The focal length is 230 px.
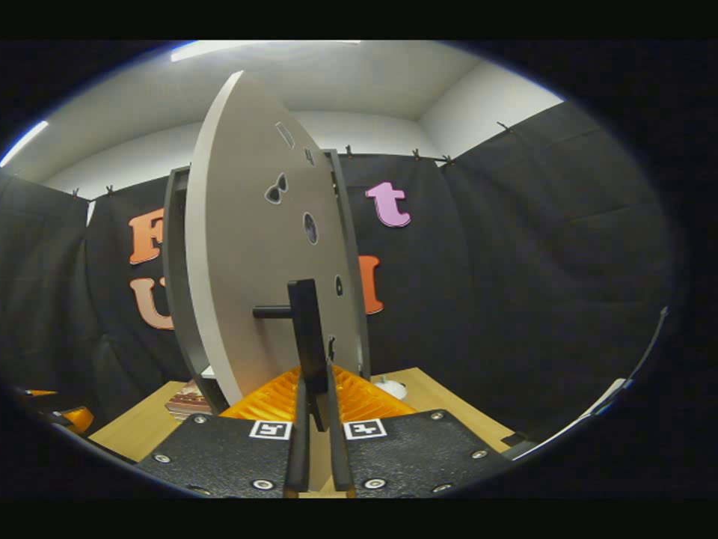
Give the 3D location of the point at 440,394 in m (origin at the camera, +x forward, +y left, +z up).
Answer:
(0.539, -0.270, -0.407)

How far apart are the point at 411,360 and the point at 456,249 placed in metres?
0.60

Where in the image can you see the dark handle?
(307, 337)

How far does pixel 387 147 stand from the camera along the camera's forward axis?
3.695ft

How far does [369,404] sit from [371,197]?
0.95m

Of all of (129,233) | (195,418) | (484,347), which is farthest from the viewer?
(484,347)

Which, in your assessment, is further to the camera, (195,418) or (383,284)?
(383,284)

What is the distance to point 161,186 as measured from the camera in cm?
68.9

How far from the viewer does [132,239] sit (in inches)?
23.64

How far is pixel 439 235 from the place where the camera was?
38.54 inches

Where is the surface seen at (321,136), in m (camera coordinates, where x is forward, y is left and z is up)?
(1.042, 0.154, 0.858)

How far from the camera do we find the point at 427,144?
3.962 feet

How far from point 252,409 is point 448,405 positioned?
602 millimetres

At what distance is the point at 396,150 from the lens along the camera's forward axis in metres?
1.13

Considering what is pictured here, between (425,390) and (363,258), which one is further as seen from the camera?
(363,258)

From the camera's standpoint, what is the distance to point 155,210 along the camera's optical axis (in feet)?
2.21

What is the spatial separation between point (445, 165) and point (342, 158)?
1.828 ft

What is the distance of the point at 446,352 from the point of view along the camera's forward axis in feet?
3.07
